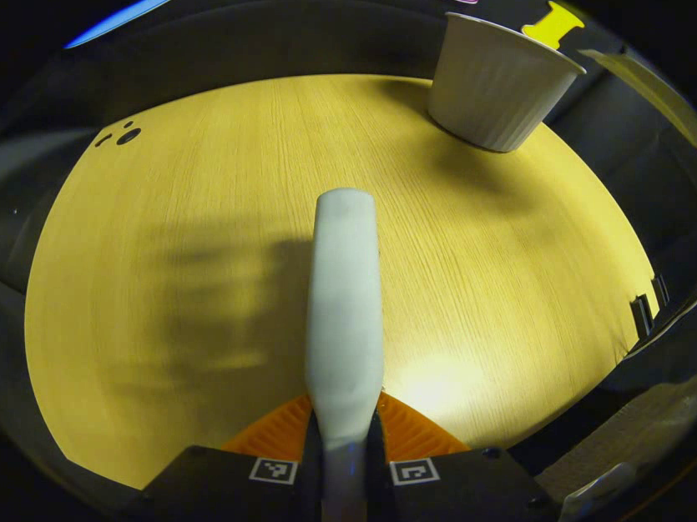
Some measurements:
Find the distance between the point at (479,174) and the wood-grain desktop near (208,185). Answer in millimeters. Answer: About 330 mm.
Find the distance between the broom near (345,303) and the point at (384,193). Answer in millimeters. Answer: About 186 mm.
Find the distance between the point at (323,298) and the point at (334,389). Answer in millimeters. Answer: About 46 mm.
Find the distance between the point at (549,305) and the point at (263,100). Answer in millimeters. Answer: About 519 mm.
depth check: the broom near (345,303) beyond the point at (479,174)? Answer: No.
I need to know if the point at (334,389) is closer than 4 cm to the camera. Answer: No.
